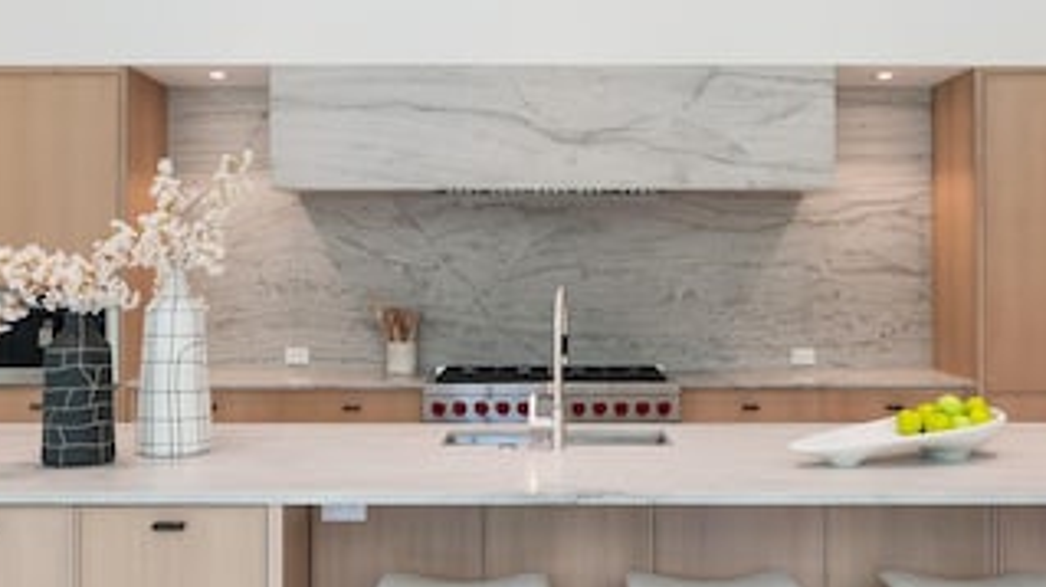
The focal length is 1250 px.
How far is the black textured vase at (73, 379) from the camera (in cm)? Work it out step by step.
Endpoints: (77, 311), (77, 467)
Actual size ~ 38.0 cm
Size in pixels = 467 - 311 = 156 px
Distance = focal length * actual size / size in pixels = 1250 * 38.0 / 156 = 304.5 cm
